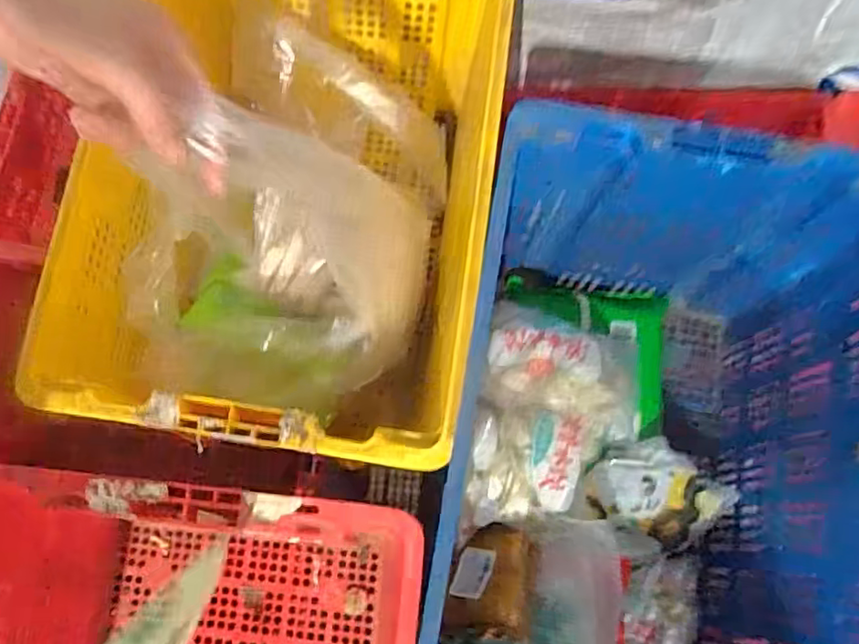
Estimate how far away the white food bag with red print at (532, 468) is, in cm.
68.7
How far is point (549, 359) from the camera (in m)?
0.68
